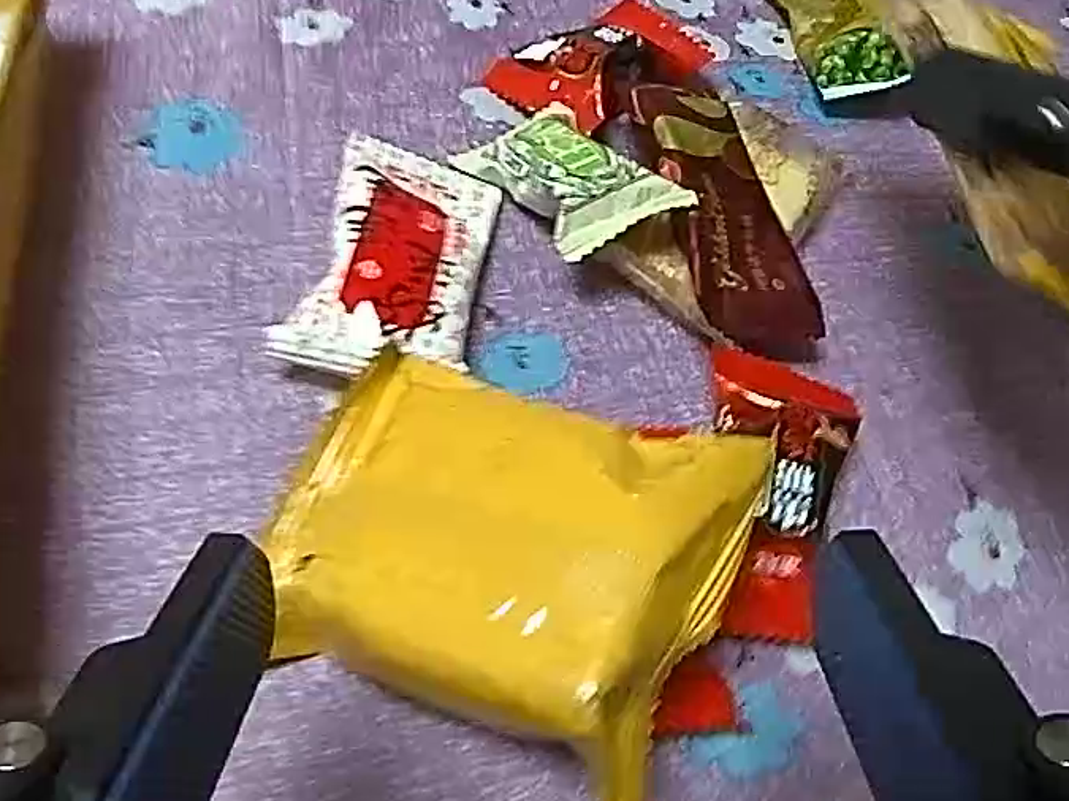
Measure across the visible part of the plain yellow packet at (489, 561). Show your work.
Real span ≈ 7.7 cm
Endpoints: (289, 486), (703, 642)
Span in the image = √((703 − 289)² + (642 − 486)²) = 442 px
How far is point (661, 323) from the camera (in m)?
0.227
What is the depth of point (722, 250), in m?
0.223
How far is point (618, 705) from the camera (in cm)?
14.5
